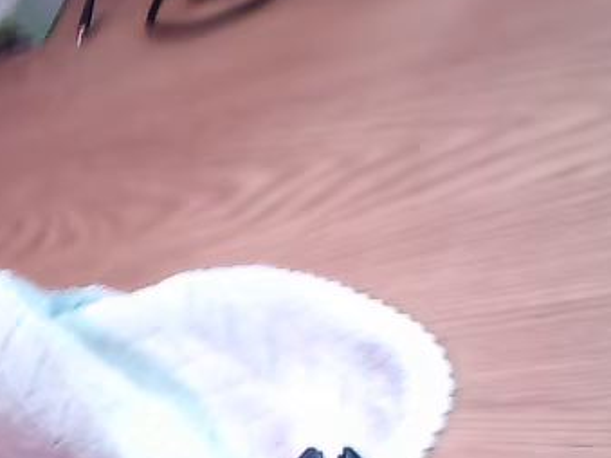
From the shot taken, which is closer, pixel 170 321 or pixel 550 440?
pixel 550 440

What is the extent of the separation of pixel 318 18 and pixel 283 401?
22.1cm

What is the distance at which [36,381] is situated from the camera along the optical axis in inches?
10.62

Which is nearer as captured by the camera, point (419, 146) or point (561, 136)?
point (561, 136)

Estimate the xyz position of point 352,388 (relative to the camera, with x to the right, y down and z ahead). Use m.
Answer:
(0.015, 0.051, 0.256)

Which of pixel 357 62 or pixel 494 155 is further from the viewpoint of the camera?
pixel 357 62

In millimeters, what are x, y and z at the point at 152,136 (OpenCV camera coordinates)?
(-82, -49, 445)

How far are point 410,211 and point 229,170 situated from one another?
11.3cm

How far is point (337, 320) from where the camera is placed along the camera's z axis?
26.8 centimetres

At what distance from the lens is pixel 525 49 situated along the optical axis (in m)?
0.32

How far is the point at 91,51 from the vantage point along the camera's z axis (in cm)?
55.9

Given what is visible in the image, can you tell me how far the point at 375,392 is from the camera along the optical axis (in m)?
0.25

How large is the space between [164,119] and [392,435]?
0.26 meters

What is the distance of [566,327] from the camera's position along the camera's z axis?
23.4cm

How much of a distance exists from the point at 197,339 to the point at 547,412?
124 millimetres

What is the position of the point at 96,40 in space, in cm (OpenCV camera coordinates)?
(-14.0, -12.5, 56.3)

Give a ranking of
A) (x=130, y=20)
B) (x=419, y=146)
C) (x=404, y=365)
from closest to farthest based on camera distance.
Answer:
(x=404, y=365), (x=419, y=146), (x=130, y=20)

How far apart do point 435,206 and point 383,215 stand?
22mm

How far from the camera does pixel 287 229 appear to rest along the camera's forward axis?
13.14 inches

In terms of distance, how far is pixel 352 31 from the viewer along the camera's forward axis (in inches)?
15.44

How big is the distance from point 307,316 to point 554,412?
88mm

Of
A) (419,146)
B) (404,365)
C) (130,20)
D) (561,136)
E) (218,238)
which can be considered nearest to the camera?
(404,365)

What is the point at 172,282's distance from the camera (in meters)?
0.30
